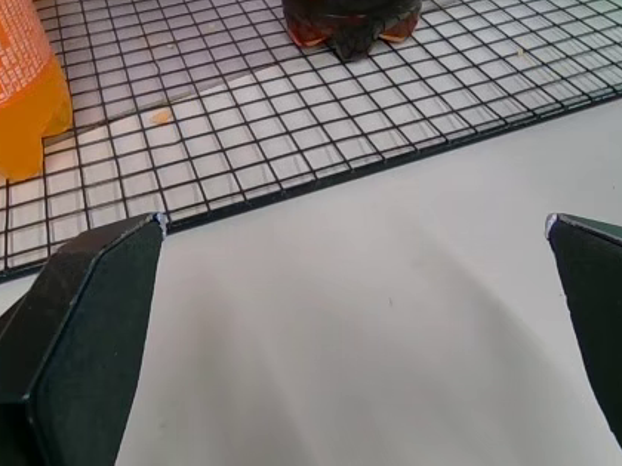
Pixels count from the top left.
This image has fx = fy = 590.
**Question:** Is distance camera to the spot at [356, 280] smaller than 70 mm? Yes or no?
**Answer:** No.

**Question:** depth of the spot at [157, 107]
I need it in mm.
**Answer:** The camera is 236 mm from the spot at [157, 107].

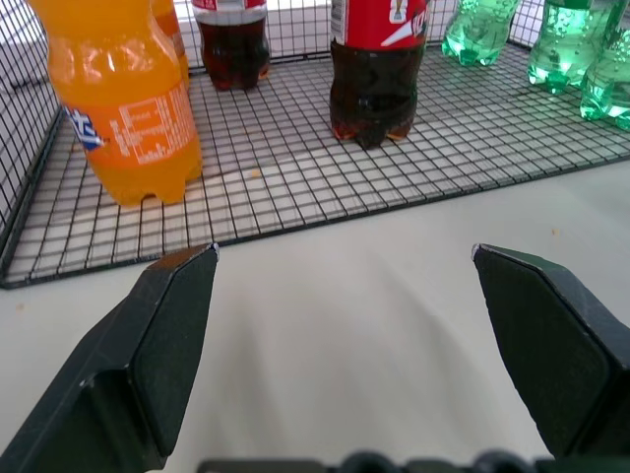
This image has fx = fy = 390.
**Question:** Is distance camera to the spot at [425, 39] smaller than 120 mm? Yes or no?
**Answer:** No.

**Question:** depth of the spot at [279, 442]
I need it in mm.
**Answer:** The camera is 135 mm from the spot at [279, 442].

